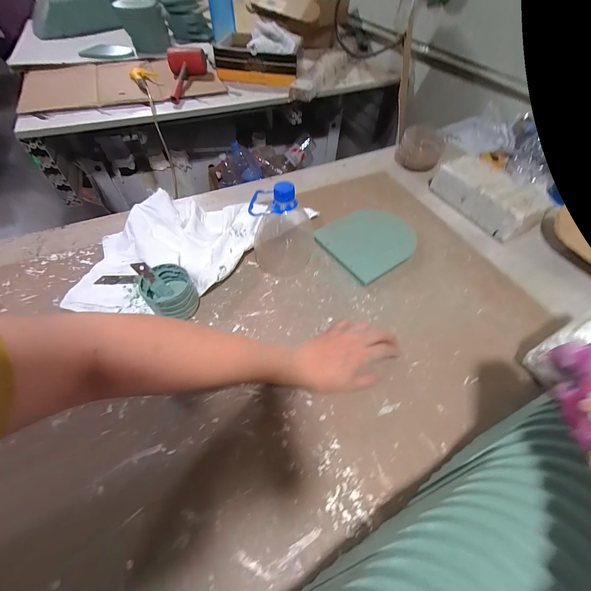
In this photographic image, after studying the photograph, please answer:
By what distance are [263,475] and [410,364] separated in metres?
0.235

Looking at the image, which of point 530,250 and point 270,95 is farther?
point 270,95

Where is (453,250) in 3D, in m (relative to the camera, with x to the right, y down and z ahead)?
(0.295, -0.084, 0.522)

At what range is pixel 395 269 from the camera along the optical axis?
1.596 feet

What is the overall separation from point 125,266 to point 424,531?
0.507 metres

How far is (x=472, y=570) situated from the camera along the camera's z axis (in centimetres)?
18.3

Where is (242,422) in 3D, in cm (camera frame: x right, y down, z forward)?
(-6.3, 15.2, 33.3)

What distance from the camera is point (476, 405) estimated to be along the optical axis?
35.6 centimetres

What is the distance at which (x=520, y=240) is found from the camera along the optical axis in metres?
0.549

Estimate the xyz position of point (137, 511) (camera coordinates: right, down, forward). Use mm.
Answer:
(-161, 219, 283)

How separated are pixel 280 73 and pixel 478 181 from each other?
2.951ft

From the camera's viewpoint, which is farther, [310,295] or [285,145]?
[285,145]

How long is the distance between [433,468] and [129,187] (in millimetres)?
1600

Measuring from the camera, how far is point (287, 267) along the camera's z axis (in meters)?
0.479

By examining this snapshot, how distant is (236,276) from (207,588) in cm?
37.0

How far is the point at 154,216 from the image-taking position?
458 millimetres

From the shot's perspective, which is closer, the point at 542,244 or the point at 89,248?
the point at 89,248

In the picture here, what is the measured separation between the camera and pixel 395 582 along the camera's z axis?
0.620ft

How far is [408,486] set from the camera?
0.302 m

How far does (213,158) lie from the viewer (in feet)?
4.687

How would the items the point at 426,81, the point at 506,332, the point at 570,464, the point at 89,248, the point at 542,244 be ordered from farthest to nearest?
the point at 426,81
the point at 542,244
the point at 89,248
the point at 506,332
the point at 570,464

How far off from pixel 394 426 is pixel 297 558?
0.546 feet

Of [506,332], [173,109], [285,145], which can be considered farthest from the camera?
[285,145]
